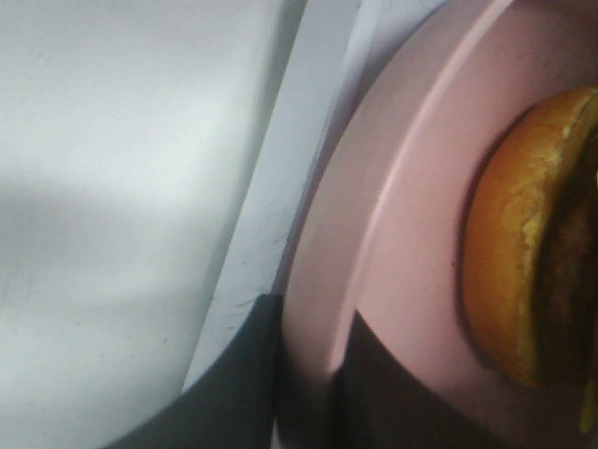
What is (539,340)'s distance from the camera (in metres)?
0.133

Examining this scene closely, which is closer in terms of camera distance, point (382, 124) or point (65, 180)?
point (382, 124)

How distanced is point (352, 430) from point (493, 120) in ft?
0.327

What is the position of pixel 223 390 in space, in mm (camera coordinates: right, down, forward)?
(-12, 29, 74)

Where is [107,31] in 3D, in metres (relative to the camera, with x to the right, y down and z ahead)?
(-0.057, -0.053, 0.142)

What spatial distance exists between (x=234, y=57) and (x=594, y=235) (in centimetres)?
12.5

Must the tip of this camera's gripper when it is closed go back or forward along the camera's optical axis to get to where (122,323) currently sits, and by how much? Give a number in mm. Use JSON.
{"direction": "forward", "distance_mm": 40}

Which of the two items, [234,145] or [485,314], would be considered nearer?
[485,314]

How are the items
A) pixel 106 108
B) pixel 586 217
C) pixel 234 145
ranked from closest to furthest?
pixel 586 217
pixel 106 108
pixel 234 145

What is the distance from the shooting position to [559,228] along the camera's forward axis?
12.7cm

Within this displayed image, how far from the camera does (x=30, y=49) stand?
0.130 m

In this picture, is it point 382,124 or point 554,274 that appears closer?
point 382,124

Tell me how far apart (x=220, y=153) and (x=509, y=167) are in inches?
3.81

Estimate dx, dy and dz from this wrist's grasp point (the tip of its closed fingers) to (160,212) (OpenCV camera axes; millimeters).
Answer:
(-48, -29, 41)

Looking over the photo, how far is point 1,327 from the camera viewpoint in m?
0.138

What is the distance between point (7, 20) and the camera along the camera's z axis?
0.414ft

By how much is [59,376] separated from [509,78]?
0.540 feet

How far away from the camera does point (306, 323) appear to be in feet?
0.275

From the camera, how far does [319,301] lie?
8.2 centimetres

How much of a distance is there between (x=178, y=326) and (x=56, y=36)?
0.104 meters

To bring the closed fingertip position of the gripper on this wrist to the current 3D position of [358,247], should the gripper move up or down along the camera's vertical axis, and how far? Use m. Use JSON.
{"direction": "up", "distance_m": 0.025}

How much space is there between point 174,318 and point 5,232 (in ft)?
0.207

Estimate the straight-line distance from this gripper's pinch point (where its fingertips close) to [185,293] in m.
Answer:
0.067

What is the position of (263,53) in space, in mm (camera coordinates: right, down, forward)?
(-13, -57, 175)

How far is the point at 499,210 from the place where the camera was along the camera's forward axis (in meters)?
0.130

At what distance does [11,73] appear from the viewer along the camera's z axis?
129mm

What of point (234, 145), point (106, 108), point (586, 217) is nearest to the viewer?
point (586, 217)
